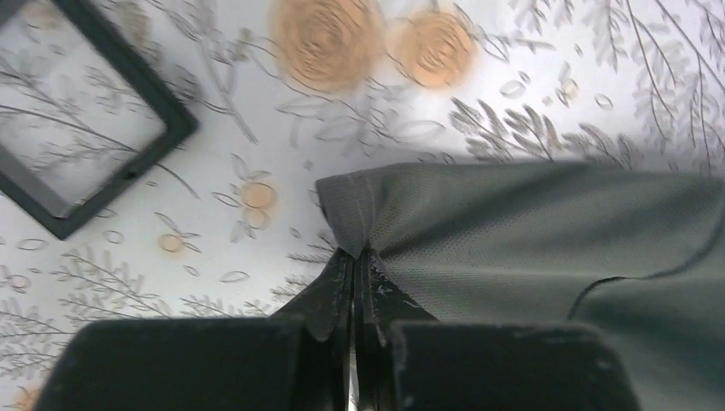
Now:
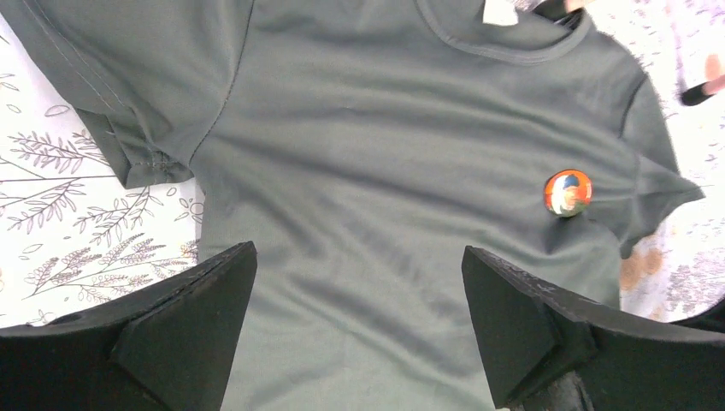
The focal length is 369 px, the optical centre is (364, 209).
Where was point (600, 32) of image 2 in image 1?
out of view
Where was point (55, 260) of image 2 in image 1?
out of view
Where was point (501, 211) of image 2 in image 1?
out of view
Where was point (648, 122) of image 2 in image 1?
out of view
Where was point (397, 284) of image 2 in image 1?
out of view
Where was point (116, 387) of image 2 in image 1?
on the gripper
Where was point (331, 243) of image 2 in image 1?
out of view
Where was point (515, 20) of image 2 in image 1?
out of view
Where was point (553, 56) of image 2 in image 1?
out of view
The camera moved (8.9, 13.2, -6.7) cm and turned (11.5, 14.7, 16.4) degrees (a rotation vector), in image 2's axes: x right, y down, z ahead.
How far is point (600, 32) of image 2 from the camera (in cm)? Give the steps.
Same point in image 1: out of view, so can't triangulate
Estimated depth ~ 35.5 cm
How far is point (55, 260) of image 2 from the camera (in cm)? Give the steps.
Same point in image 1: out of view, so can't triangulate
Estimated depth ~ 20.2 cm
